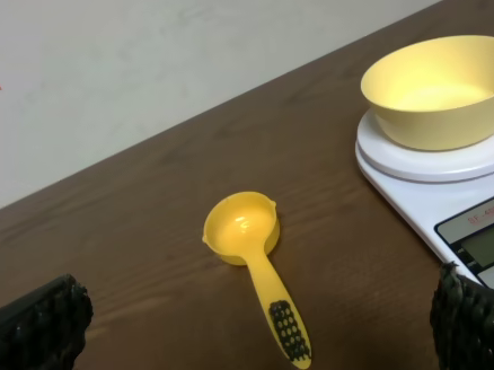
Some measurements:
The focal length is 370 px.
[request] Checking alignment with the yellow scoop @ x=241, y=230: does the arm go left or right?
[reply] left
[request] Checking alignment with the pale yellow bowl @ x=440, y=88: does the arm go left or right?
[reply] right
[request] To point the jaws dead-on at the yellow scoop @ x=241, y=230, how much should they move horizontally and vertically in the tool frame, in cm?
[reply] left by 1.7 centimetres, down by 11.8 centimetres
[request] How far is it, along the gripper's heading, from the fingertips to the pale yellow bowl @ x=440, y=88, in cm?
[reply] 24.8 centimetres
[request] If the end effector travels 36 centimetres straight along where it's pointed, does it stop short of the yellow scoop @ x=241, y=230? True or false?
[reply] false
